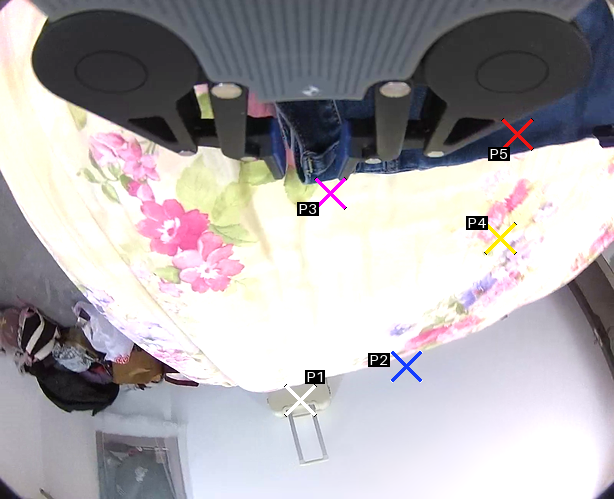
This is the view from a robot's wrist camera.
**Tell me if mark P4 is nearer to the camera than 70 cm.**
yes

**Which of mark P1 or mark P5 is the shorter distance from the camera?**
mark P5

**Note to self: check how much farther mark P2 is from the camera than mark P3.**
143.5 cm

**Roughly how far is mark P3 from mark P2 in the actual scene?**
177.9 cm

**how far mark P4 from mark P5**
24.9 cm

